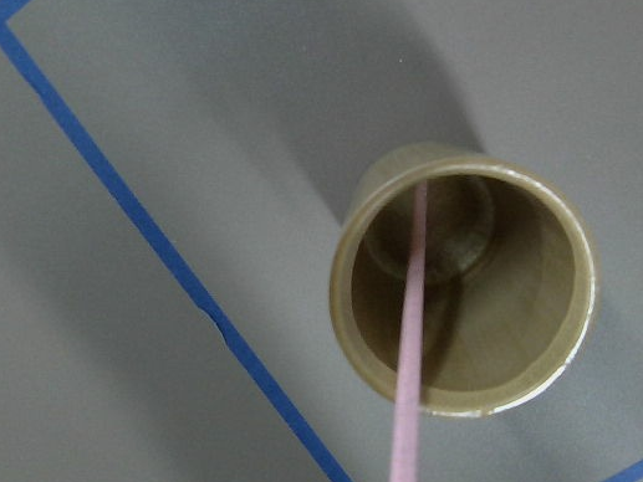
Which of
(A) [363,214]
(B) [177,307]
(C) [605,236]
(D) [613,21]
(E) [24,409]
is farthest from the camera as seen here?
(E) [24,409]

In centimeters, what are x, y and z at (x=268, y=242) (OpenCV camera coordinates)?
(-2.8, 0.1, 30.6)

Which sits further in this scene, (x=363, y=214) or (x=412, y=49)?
(x=412, y=49)

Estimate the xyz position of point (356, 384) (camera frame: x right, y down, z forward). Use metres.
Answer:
(0.019, 0.079, 0.319)

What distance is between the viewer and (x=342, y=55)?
0.28m

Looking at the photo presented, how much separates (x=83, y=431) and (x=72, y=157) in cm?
15.9

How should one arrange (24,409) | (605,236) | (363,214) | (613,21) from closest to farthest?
1. (363,214)
2. (613,21)
3. (605,236)
4. (24,409)

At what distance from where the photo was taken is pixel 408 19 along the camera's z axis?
0.901 feet

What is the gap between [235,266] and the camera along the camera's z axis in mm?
311

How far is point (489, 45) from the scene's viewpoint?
0.898 ft

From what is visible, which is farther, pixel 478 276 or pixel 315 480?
pixel 315 480

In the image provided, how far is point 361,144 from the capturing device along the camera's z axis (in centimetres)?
29.0

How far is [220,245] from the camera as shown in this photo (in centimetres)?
30.9

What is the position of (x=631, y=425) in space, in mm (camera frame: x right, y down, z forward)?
(169, 101, 309)

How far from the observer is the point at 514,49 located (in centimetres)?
27.3

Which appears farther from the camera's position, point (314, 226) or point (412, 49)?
point (314, 226)

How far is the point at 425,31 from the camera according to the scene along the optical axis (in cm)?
27.5

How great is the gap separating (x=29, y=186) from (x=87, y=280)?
5.8 centimetres

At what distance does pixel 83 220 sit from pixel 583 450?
300 mm

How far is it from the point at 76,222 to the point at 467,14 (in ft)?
0.75

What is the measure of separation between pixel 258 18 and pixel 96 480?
10.99 inches

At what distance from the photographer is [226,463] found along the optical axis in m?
0.34

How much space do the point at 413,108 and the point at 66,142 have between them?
0.18 m
